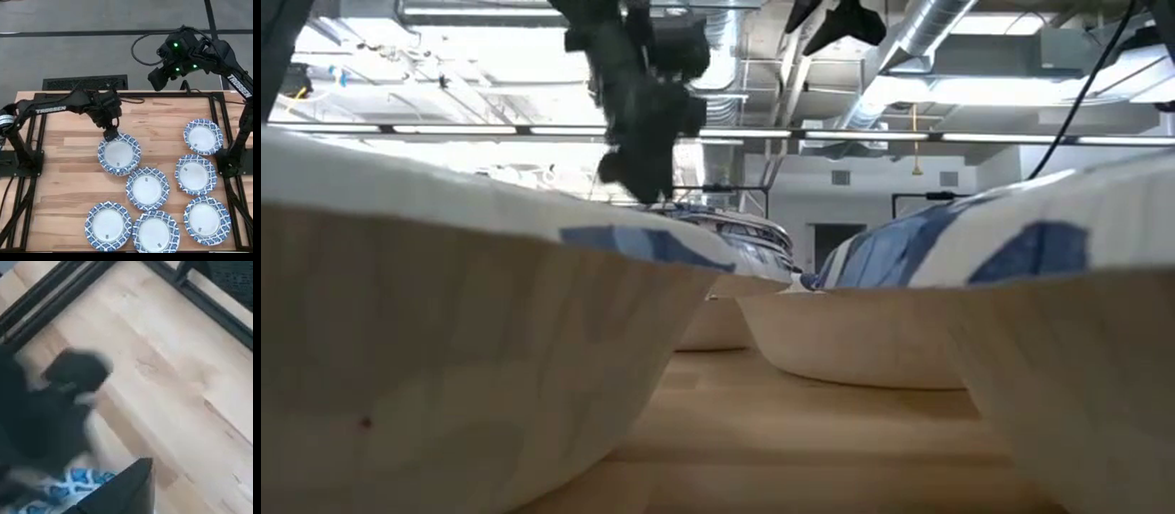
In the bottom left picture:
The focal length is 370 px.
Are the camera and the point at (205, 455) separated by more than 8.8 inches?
yes

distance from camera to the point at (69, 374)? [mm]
Approximately 365 millimetres.

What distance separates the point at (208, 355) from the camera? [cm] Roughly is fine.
Roughly 54 centimetres.

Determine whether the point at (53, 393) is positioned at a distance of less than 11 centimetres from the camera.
no

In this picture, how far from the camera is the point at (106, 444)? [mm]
Its depth is about 549 millimetres.

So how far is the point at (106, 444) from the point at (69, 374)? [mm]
They're about 209 millimetres apart.

